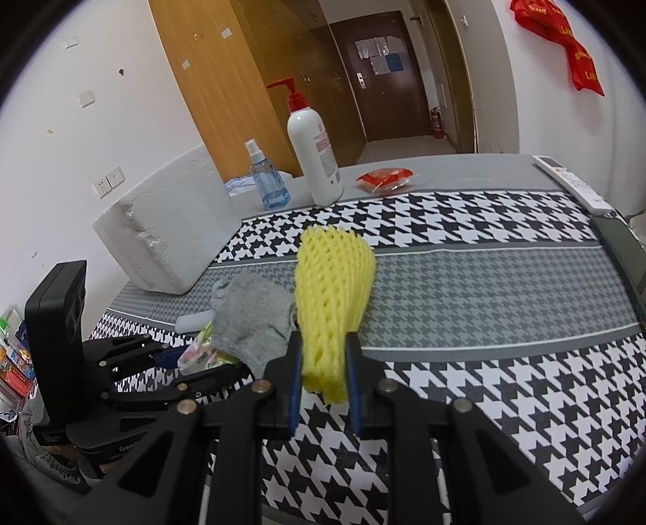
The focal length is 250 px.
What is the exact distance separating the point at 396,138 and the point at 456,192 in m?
3.633

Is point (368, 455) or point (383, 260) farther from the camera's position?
point (383, 260)

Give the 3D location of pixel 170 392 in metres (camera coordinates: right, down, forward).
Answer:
(-0.103, 0.079, 0.130)

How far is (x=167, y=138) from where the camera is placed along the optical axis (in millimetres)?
1103

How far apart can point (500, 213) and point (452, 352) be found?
0.193 m

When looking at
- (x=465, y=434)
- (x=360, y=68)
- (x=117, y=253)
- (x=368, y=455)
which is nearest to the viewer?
(x=465, y=434)

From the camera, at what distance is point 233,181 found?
1524 mm

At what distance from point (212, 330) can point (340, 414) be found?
11.4 centimetres

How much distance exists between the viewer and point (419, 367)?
14.7cm

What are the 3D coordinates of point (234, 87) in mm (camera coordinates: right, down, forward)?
(-518, -1097, 1069)

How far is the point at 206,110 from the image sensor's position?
120.1cm

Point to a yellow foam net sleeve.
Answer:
[333,307]

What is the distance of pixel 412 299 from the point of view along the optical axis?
0.189 m

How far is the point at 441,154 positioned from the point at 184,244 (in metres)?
2.899

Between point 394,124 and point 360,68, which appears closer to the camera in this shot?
point 360,68

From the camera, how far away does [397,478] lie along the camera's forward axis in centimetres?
4.0

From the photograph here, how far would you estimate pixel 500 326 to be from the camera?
0.143 m

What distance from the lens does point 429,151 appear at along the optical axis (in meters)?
2.481
